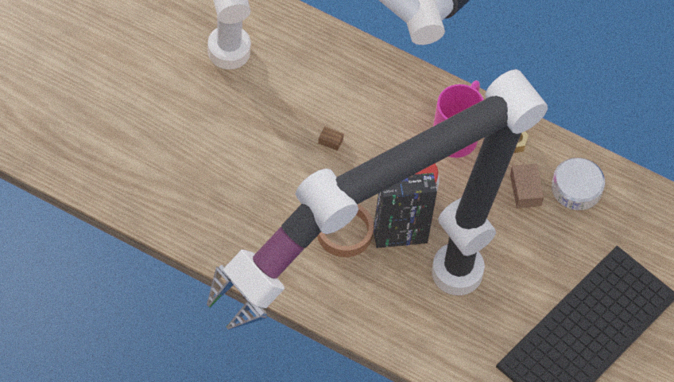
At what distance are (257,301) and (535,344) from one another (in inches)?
23.09

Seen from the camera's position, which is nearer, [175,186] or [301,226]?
[301,226]

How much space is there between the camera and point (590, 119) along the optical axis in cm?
508.5

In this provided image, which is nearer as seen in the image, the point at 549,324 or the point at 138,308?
the point at 549,324

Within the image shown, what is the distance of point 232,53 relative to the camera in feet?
12.952

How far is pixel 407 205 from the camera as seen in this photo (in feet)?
12.158

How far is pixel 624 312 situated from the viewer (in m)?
3.765

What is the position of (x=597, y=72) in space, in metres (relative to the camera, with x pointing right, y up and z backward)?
(0.570, 0.259, -5.146)

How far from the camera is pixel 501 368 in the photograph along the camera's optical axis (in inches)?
146.00

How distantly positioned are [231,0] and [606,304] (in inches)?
30.72

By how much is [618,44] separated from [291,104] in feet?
4.708

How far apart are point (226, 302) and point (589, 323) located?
1.238 m

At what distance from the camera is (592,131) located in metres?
5.070

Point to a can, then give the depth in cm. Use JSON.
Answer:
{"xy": [578, 184], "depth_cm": 385.8}

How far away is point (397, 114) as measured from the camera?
3947 millimetres

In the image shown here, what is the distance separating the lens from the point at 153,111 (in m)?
3.924

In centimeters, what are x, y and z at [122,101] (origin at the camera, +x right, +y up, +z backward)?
(-36.0, 15.0, -393.0)

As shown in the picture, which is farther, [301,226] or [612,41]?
[612,41]
